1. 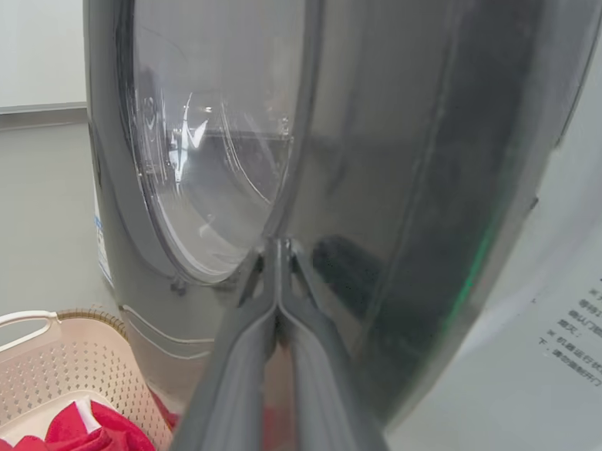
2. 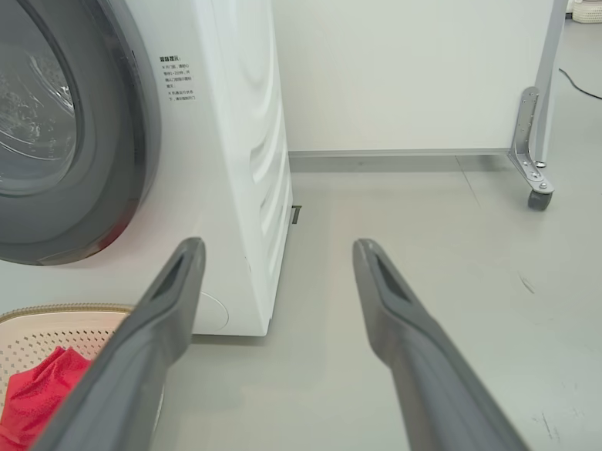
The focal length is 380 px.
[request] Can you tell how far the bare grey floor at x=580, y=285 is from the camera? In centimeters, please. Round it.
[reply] 69 centimeters from the camera.
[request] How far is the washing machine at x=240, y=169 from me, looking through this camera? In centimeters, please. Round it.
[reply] Estimated at 47 centimeters.
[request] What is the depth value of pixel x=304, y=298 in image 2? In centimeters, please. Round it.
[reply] Its depth is about 70 centimeters.
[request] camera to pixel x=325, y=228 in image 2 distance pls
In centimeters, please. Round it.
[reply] 88 centimeters or so.
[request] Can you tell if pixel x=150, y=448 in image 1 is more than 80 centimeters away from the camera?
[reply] No.
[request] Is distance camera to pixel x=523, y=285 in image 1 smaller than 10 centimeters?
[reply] No.
